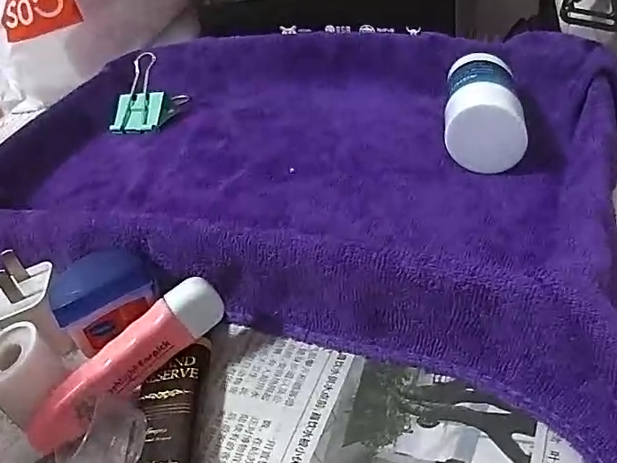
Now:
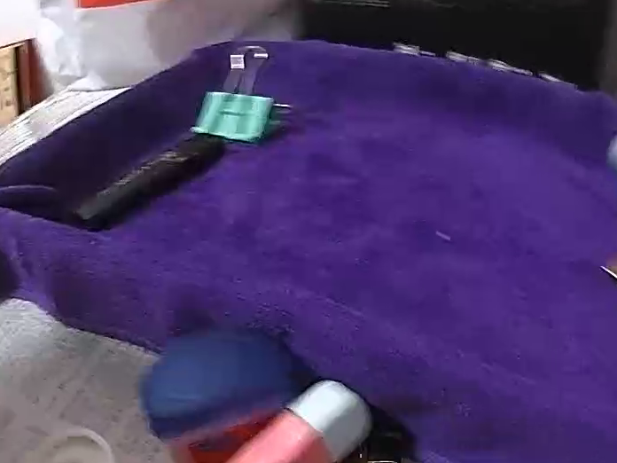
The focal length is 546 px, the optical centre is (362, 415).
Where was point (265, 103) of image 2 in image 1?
[160, 96]
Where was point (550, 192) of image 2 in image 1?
[391, 122]
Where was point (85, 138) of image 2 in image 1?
[22, 148]
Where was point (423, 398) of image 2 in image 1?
[231, 264]
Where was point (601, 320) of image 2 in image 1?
[416, 204]
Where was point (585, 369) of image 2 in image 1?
[393, 240]
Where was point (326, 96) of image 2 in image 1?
[216, 81]
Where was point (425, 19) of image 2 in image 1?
[298, 1]
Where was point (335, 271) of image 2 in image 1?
[205, 209]
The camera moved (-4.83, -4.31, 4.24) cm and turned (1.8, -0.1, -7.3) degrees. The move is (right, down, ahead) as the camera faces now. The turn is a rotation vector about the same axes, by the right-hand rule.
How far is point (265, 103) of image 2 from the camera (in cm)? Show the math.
Same point in image 1: (160, 96)
Lens distortion: too large to triangulate
Depth ≈ 24.1 cm
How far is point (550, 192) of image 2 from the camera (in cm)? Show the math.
Same point in image 1: (391, 122)
Lens distortion: too large to triangulate
Depth ≈ 21.8 cm
